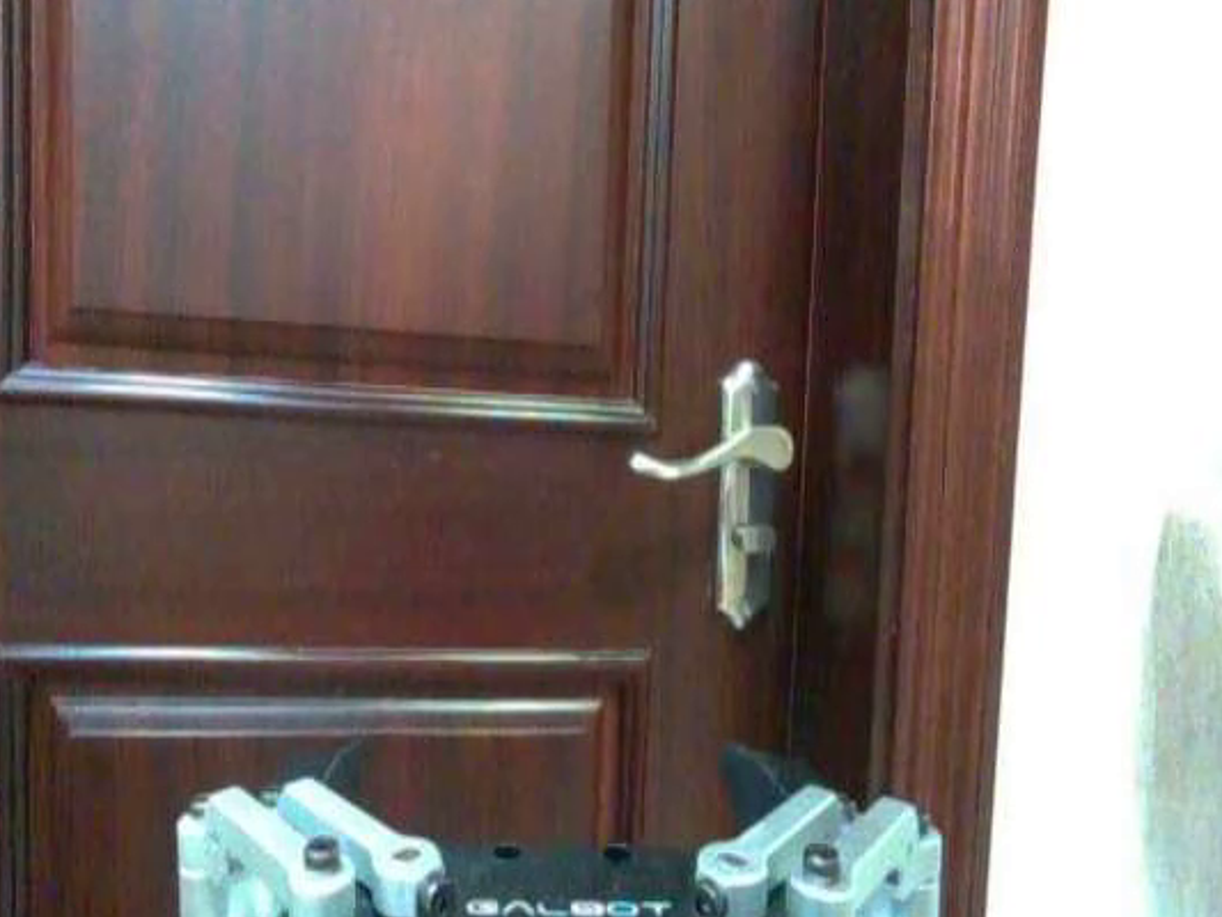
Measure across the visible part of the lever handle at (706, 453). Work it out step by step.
Physical size ≈ 11.8 cm
Edges: (630, 461), (793, 446)
Apparent size = √((793 − 630)² + (461 − 446)²) = 164 px
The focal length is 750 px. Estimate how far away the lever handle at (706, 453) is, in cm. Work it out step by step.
Distance from the camera = focal length × physical size ÷ apparent size = 750 × 11.8 ÷ 164 = 54.0 cm
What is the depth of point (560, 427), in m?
0.549
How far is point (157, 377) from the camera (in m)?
0.506
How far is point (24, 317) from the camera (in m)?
0.492
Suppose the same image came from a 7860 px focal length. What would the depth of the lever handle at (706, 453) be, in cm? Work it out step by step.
Distance from the camera = focal length × physical size ÷ apparent size = 7860 × 11.8 ÷ 164 = 565.5 cm
